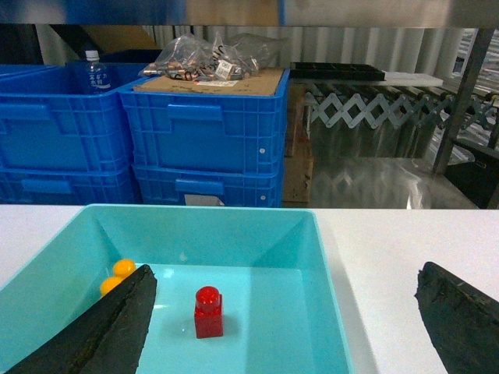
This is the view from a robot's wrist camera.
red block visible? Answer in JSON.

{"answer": true}

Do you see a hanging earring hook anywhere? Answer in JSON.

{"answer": false}

